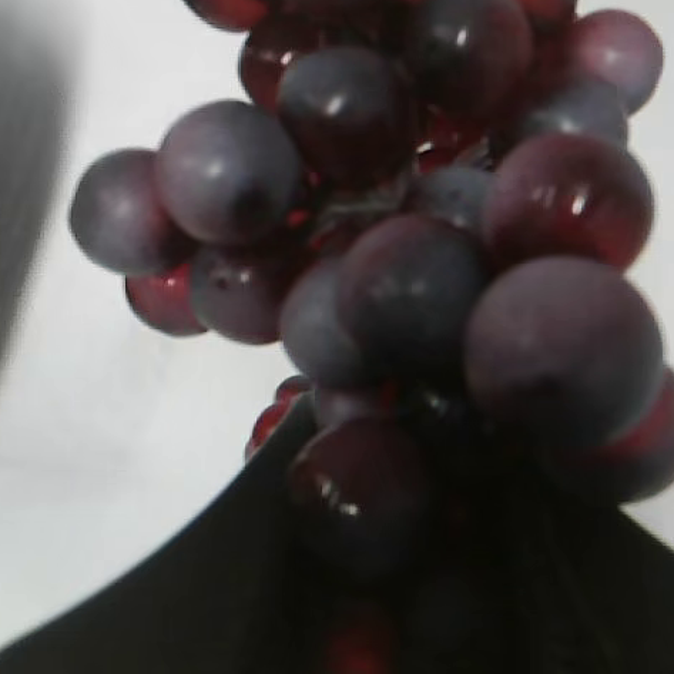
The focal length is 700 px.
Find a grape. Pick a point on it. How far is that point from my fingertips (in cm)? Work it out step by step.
Where the fingertips would meet: pixel (408, 452), depth ≈ 12.1 cm
Grape: pixel (121, 225), depth ≈ 10.6 cm
Ahead = object depth - fingertip depth = 10.6 - 12.1 = -1.5 cm
Right of the fingertips ≈ -4.3 cm
Down from the fingertips ≈ -3.8 cm
Straight-line distance = √(ahead² + right² + down²) = √((-1.5)² + (-4.3)² + (-3.8)²) = 5.9 cm
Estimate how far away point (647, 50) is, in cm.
11.9
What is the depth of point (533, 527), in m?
0.079
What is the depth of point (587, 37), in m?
0.119
